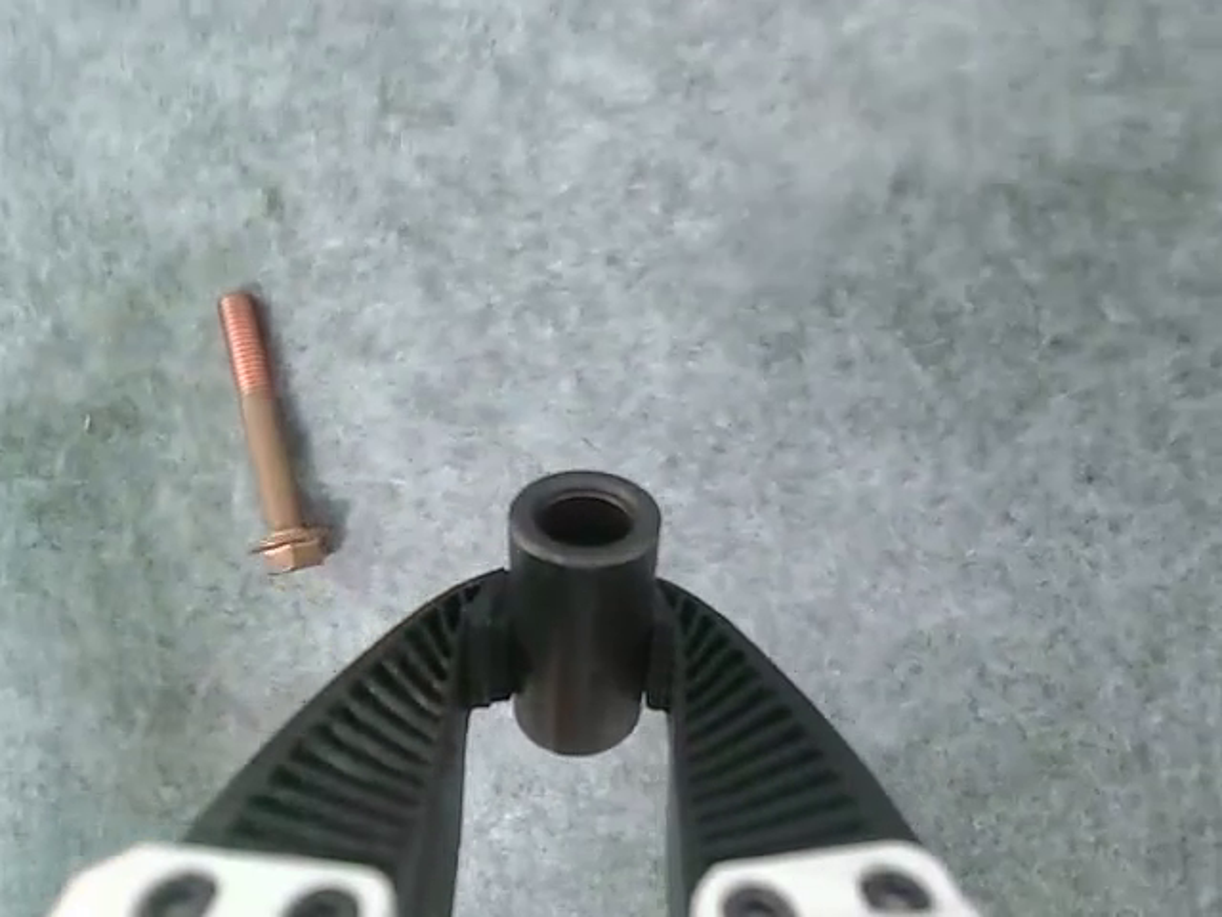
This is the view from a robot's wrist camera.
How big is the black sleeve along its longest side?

1.7 inches

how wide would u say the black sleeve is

0.8 inches

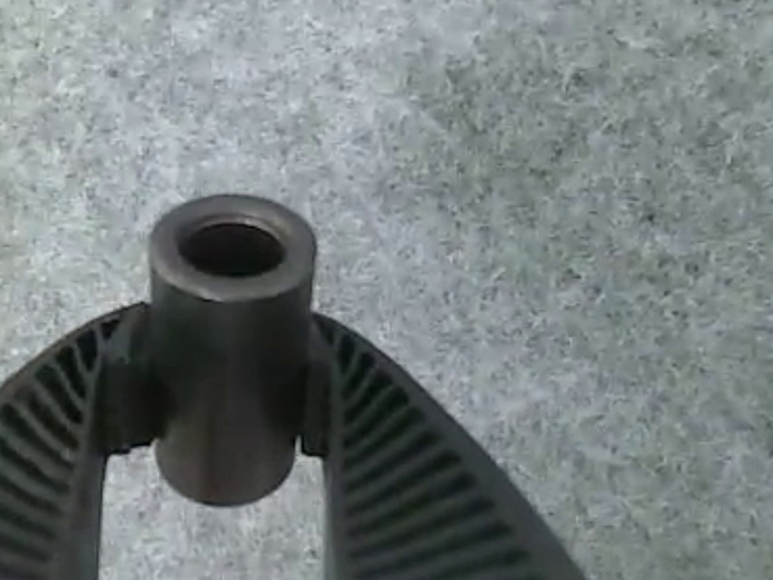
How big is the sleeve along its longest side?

1.7 inches

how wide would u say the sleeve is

0.8 inches

